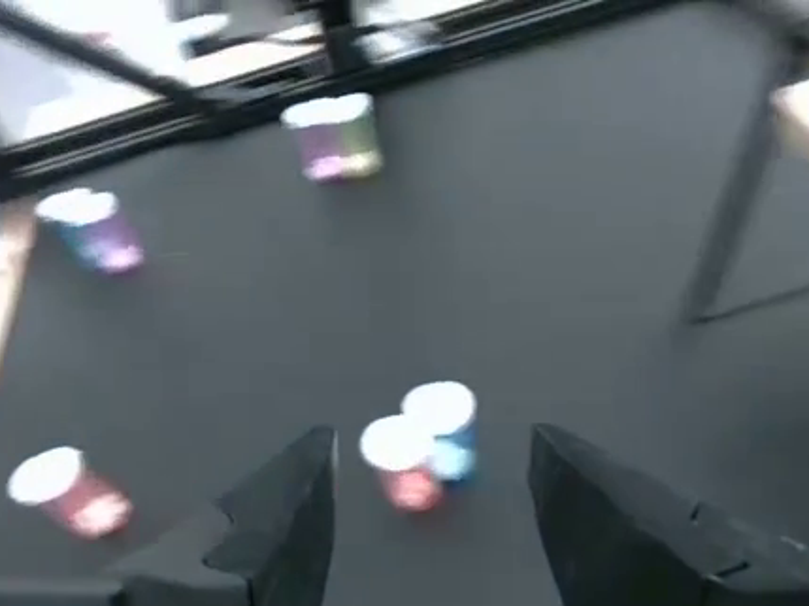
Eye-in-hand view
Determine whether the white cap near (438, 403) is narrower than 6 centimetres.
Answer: yes
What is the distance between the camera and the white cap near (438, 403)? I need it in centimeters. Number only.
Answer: 29.2
